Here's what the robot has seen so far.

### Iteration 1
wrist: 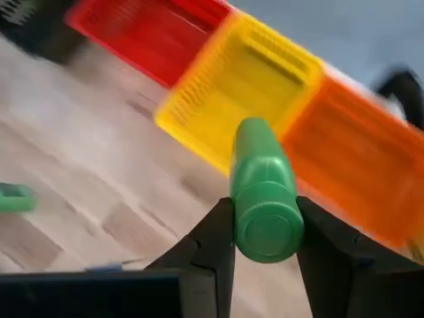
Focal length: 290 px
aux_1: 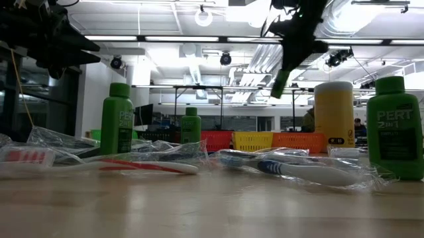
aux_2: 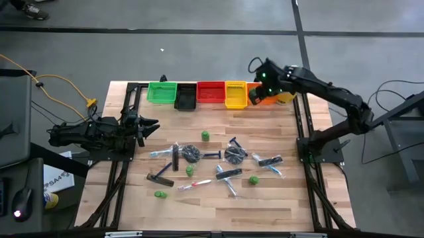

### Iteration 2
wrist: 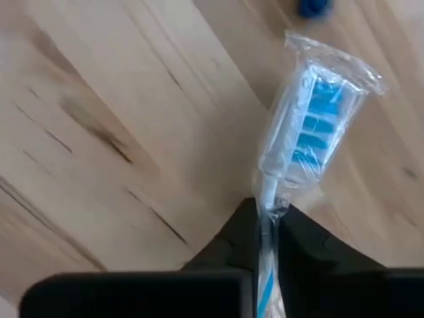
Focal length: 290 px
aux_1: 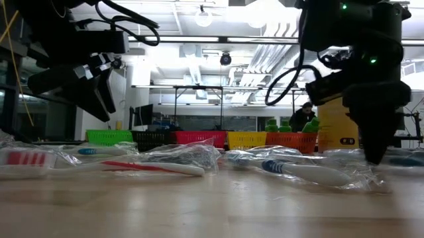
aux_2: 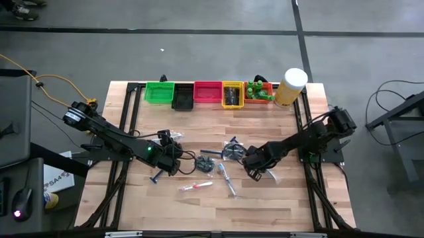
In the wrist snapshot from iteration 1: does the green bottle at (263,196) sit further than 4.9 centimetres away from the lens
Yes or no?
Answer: yes
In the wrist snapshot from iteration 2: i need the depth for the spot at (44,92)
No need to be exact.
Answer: The spot at (44,92) has a depth from the camera of 10 centimetres.
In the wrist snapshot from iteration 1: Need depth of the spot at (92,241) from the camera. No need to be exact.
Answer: By my estimate, the spot at (92,241) is 34 centimetres from the camera.
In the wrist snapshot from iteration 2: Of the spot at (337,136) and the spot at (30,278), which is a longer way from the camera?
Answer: In terms of distance to the camera, between the spot at (337,136) and the spot at (30,278) the larger belongs to the spot at (30,278).
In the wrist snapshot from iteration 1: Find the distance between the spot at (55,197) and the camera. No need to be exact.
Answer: The depth of the spot at (55,197) is 35 centimetres.
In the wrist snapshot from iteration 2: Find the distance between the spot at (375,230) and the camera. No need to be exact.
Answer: By my estimate, the spot at (375,230) is 11 centimetres from the camera.
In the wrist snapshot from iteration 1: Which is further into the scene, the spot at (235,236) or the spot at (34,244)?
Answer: Between the spot at (235,236) and the spot at (34,244), the greater distance from the camera belongs to the spot at (34,244).
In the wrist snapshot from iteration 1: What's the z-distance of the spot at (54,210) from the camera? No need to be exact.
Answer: The estimated depth of the spot at (54,210) from the camera is 35 centimetres.
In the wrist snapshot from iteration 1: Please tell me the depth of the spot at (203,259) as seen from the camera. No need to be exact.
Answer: Seen from the camera, the spot at (203,259) lies at a depth of 6 centimetres.
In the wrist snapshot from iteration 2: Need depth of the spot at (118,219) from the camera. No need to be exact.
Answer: The camera is separated from the spot at (118,219) by 11 centimetres.
